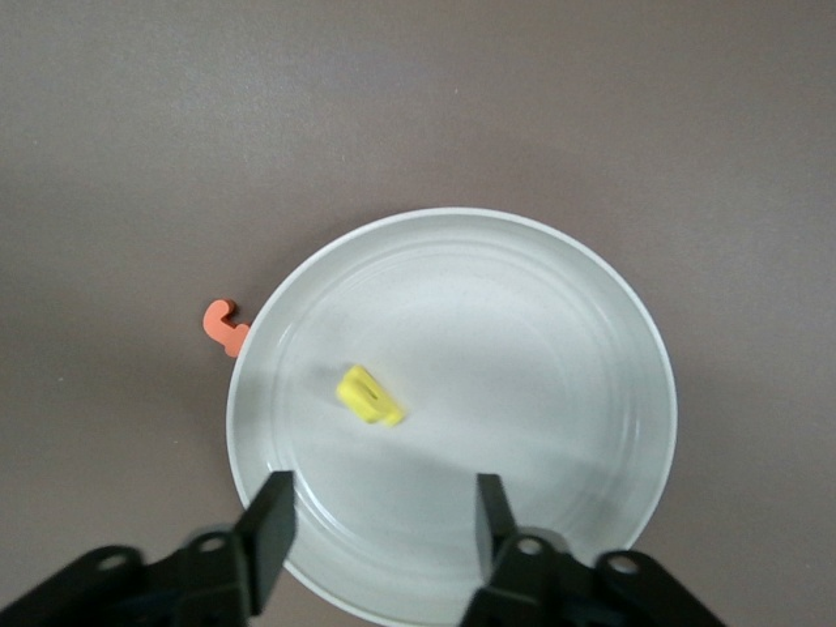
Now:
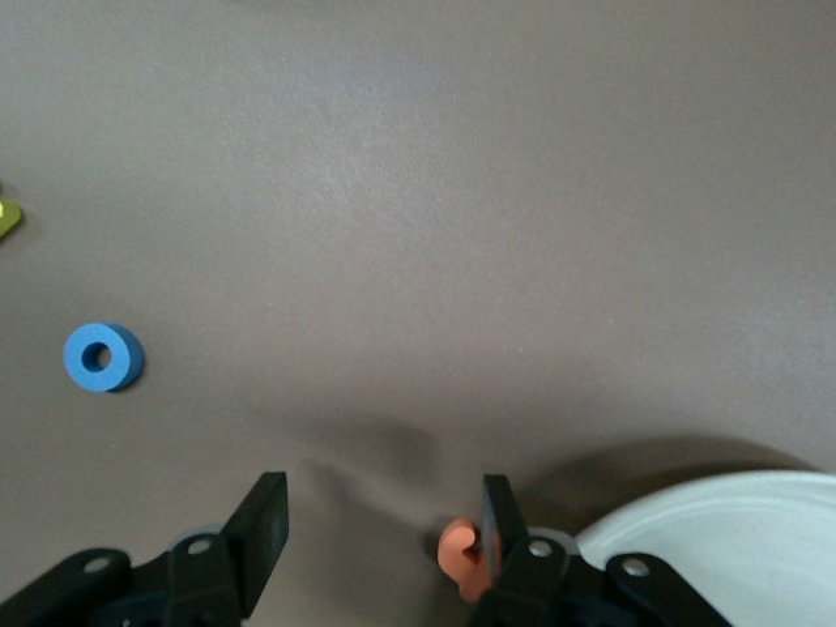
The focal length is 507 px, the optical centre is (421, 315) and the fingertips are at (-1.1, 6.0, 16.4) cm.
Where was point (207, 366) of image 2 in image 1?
out of view
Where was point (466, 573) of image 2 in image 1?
[226, 336]
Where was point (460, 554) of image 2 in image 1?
[219, 322]
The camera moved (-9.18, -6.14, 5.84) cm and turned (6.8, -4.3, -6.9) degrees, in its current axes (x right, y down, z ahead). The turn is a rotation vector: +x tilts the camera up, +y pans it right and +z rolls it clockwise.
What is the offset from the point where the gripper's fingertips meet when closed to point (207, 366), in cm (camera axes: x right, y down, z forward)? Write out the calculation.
Same point in image 1: out of view, so can't triangulate
Estimated depth ≈ 18.7 cm
Right of the camera = (x - centre x) * depth / focal length = (207 - 421) * 18.7 / 507 = -7.9 cm
Down from the camera = (y - centre y) * depth / focal length = (366 - 315) * 18.7 / 507 = 1.9 cm
Offset = (right, down, depth) - fingertips = (-7.9, 1.9, 18.7) - (-1.1, 6.0, 16.4) = (-6.8, -4.1, 2.3) cm
Between the fingers? no
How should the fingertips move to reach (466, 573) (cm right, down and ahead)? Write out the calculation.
Same point in image 1: (226, 336)
Lens distortion: small
With the camera's turn undone = (226, 336) rotated by (-6.8, 4.3, 6.9) degrees = (262, 374)
Shift in x = 262 - 466 = -204 px
Pixels from centre = 262 - 421 = -159 px
Depth = (focal length * move right - pixels from centre * move ahead) / shift = (507 * (-9.18) - (-159) * 5.84) / (-204) = (-4654.26 - (-928.56)) / (-204) = -3725.7 / (-204) = 18.3 cm
Right of the camera = (x - centre x) * depth / focal length = (466 - 421) * 18.3 / 507 = 1.6 cm
Down from the camera = (y - centre y) * depth / focal length = (573 - 315) * 18.3 / 507 = 9.3 cm
Offset = (right, down, depth) - fingertips = (1.6, 9.3, 18.3) - (-1.1, 6.0, 16.4) = (2.7, 3.3, 1.9) cm
Between the fingers? no
